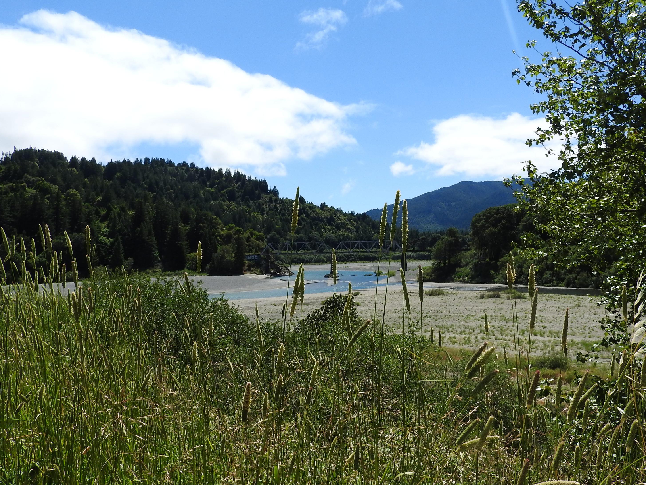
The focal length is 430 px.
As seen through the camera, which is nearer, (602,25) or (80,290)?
(80,290)

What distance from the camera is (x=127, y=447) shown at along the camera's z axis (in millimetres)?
2579

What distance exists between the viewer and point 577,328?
954 inches

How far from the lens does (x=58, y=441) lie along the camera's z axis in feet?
7.89

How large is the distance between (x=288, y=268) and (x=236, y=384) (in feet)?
5.94

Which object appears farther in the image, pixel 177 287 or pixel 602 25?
pixel 177 287

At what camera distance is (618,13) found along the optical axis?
224 inches

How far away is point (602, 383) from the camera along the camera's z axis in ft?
12.1

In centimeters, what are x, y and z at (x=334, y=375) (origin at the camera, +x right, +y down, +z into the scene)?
(10, 110, 354)

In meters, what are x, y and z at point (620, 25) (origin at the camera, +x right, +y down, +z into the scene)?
(4.06, -2.96, 5.49)

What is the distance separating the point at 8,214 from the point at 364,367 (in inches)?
2500

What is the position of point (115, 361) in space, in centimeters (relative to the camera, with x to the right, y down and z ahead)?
(-148, 86, 319)

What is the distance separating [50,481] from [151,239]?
62510 millimetres

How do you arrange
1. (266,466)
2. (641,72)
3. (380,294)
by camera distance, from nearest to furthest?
(266,466)
(641,72)
(380,294)

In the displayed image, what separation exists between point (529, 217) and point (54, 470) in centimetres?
696

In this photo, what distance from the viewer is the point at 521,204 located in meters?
6.74

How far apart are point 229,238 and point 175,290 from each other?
63075mm

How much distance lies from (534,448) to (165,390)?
253 centimetres

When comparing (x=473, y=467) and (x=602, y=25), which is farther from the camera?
(x=602, y=25)

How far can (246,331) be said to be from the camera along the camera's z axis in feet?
40.9

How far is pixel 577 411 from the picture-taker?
1700mm

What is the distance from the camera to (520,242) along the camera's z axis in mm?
7502

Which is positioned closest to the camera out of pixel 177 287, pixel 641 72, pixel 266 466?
pixel 266 466
